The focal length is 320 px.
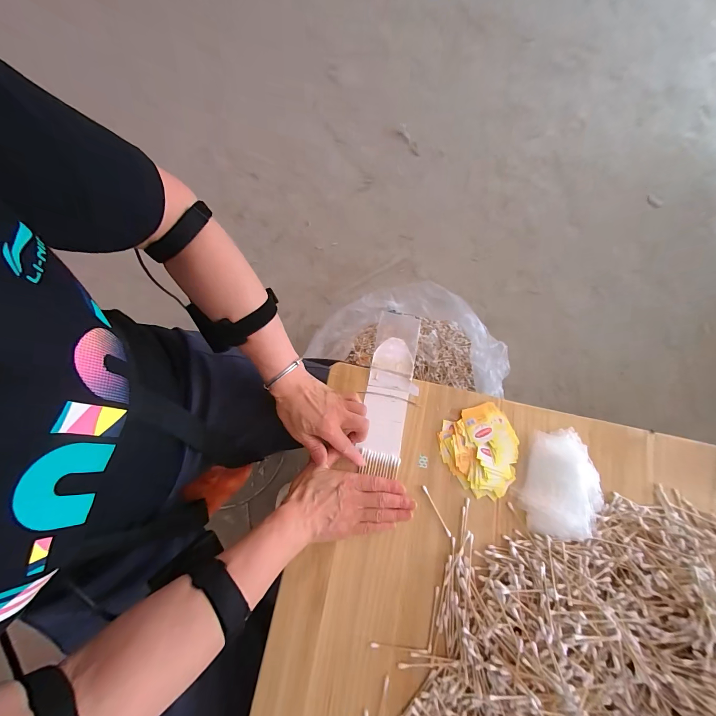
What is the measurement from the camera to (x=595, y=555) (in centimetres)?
40.4

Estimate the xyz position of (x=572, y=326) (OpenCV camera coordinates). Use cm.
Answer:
(75.2, -10.9, 110.4)

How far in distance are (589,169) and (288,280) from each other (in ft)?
4.74

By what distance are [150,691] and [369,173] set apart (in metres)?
1.49

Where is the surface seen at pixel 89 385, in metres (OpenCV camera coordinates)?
(-0.172, 0.018, 0.202)

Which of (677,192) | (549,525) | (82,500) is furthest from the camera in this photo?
(677,192)

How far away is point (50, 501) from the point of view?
0.19 metres

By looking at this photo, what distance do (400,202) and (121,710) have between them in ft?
4.61

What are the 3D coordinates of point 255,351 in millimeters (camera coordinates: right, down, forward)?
(-117, -8, 360)

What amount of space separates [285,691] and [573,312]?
4.177ft

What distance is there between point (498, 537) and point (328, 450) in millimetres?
257

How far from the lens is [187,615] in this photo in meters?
0.25

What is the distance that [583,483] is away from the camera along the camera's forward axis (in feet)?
1.40

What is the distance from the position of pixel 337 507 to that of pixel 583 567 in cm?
32.3

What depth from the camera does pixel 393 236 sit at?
1.18 metres

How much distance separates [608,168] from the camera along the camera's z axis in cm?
141.9

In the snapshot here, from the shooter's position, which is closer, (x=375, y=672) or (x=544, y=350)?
(x=375, y=672)

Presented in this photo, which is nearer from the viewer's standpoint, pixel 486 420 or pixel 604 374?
pixel 486 420

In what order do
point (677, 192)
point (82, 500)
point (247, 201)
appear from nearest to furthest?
point (82, 500)
point (247, 201)
point (677, 192)

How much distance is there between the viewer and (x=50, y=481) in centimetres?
18.9

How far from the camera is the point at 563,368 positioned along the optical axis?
1.04 m

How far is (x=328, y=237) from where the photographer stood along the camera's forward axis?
1180 mm

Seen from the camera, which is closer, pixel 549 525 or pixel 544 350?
pixel 549 525
